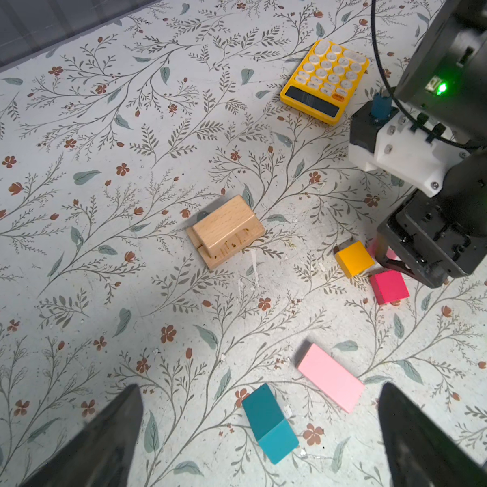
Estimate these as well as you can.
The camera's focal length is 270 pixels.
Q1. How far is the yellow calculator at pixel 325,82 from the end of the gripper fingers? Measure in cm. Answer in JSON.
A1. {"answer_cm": 39.9}

